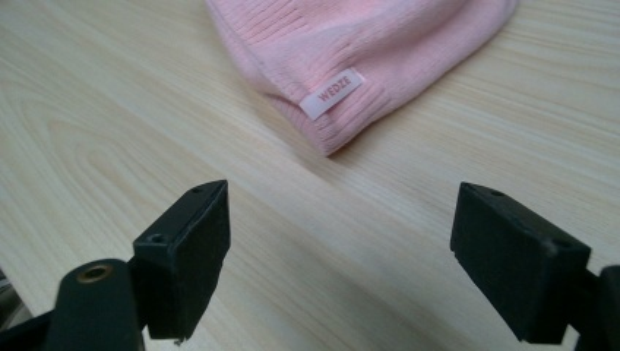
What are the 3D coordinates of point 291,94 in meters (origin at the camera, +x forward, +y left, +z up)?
(0.149, 0.008, 0.038)

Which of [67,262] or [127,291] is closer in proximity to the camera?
[127,291]

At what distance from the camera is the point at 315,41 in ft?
0.527

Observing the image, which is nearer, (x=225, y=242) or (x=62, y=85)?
(x=225, y=242)

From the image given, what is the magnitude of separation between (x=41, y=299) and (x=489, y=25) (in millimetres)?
274

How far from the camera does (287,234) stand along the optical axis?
14.9cm

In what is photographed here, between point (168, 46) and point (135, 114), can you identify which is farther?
point (168, 46)

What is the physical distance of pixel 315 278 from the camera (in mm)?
137

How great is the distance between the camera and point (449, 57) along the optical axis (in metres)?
0.171

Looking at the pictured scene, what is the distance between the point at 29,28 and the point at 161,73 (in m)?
0.175

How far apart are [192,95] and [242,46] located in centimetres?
5.0

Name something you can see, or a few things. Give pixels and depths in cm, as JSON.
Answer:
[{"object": "beanie", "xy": [344, 44], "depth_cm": 15.3}]

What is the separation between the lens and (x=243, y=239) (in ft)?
0.498

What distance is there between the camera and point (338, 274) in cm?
13.6

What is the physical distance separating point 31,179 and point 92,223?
65 mm

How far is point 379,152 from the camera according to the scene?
16.0cm

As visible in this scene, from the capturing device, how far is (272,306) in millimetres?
135

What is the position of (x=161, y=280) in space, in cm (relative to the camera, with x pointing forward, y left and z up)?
(6.5, 3.0, -2.1)
